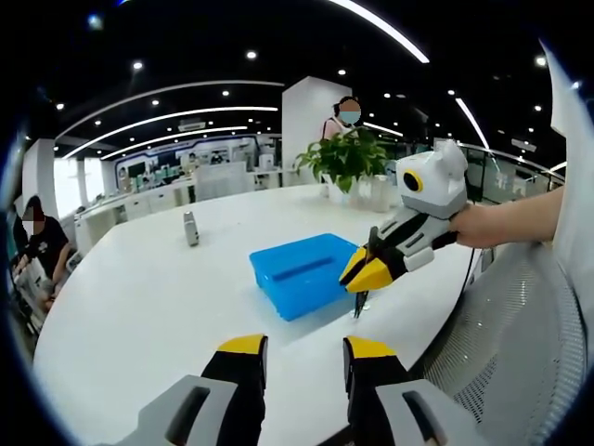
Checking: how far is the container @ (302,271) from the spot at pixel (453,199)? Tell me briefly. Answer: roughly 266 mm
Nearer to camera: the container @ (302,271), or the spot at pixel (387,242)? Answer in a sentence. Answer: It looks like the spot at pixel (387,242) is nearer.
Say how far the potted plant @ (348,159) is from the tweezers @ (357,304). Tell me briefly. Answer: Close to 605 mm.
